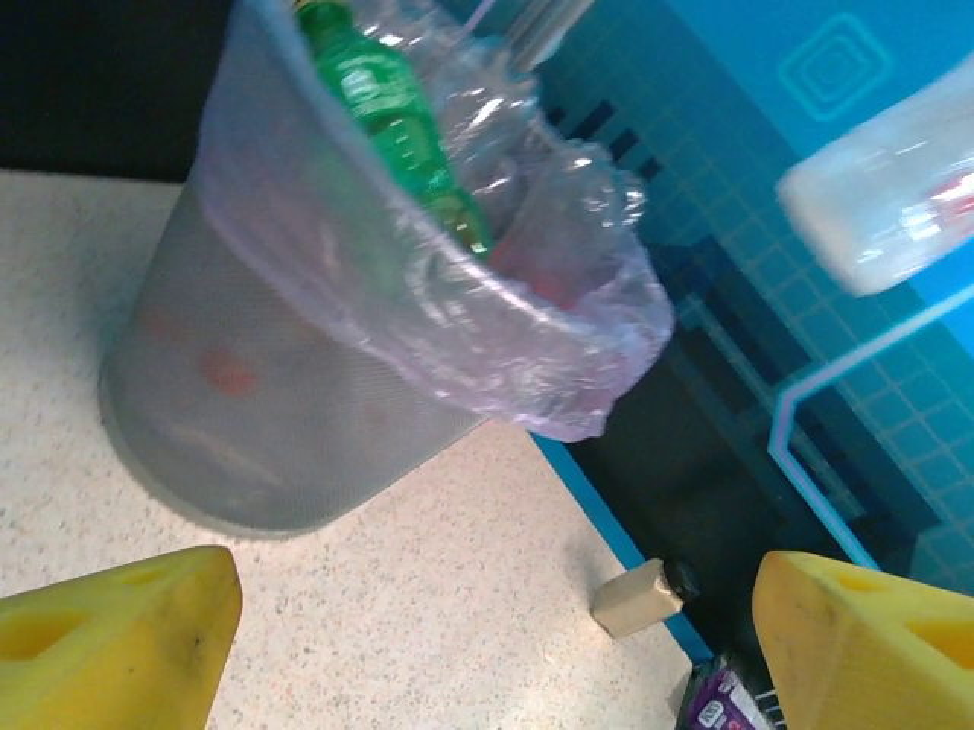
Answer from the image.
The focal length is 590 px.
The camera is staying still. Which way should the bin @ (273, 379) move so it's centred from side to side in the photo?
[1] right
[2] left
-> [1] right
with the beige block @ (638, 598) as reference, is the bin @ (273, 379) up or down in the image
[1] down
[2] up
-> [2] up
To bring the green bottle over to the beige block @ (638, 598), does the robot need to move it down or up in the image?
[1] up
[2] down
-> [2] down
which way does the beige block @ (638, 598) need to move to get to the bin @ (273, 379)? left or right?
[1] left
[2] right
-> [1] left
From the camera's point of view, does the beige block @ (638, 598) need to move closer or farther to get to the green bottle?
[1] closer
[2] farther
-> [1] closer
